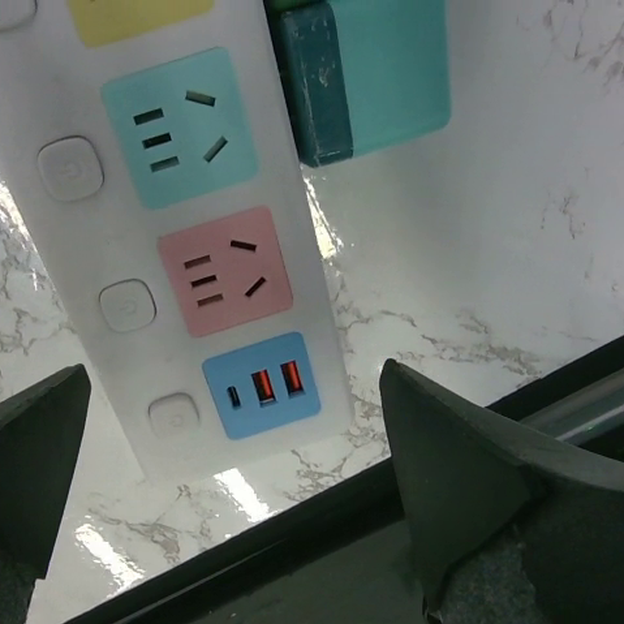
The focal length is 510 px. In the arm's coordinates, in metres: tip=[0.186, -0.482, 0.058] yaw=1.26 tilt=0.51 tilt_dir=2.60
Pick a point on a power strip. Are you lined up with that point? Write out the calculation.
Power strip: at (136, 117)
Where the gripper would land: (227, 356)
Offset right in the image ~ -0.023 m
Offset up in the image ~ 0.071 m
Image right, in the arm's axes = (cos(yaw), sin(yaw)) = (cos(1.26), sin(1.26)) = (0.306, 0.952)
Image up, in the arm's axes = (-sin(yaw), cos(yaw)) = (-0.952, 0.306)
Move = offset right * image right + offset up * image up = -0.023 * (0.306, 0.952) + 0.071 * (-0.952, 0.306) = (-0.075, 0.000) m
New position = tip + move = (0.186, -0.482) + (-0.075, 0.000) = (0.111, -0.482) m
Length of the move = sqrt((-0.075)**2 + 0.000**2) = 0.075 m
Lined up (within 0.02 m)? 0.075 >= 0.02, so no
